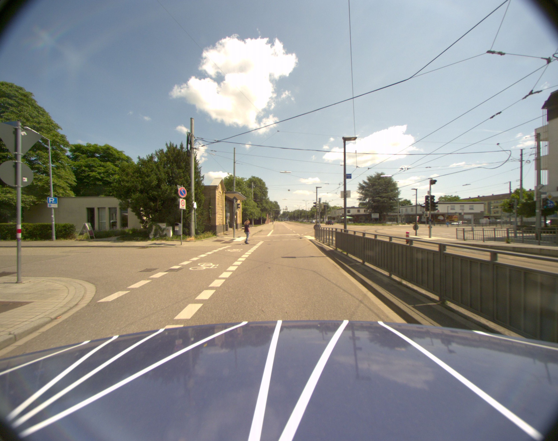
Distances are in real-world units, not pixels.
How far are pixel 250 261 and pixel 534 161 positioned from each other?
28874mm

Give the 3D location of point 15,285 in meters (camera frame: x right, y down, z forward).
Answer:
(-6.46, 1.54, 4.78)

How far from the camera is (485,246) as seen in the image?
9.34m

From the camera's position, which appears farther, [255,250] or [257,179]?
[257,179]

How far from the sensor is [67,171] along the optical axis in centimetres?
1963

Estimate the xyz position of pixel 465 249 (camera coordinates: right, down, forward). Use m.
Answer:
(8.12, 1.16, 8.58)

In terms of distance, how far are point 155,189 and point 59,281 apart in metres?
9.95

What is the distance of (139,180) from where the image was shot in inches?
499

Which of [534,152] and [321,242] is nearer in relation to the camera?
[321,242]

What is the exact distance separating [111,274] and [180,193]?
682cm

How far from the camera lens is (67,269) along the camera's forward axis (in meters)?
6.43

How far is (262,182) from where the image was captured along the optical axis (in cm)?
5614

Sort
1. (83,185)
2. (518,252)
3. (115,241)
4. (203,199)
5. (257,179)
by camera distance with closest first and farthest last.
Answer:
1. (518,252)
2. (115,241)
3. (203,199)
4. (83,185)
5. (257,179)

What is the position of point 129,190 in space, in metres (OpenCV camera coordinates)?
(-9.82, -2.08, 12.77)

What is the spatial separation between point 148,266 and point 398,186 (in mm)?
77059

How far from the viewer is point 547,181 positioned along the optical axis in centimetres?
1708

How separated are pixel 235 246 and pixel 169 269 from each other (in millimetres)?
5926

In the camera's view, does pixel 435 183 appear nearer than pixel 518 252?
No

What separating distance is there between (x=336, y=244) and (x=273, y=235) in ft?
44.8

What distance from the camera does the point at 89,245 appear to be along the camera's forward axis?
38.3 feet

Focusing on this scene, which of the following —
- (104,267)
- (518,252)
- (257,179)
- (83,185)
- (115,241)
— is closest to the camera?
(104,267)

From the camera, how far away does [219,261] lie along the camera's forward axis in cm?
752

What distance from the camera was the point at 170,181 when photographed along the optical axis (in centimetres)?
1439
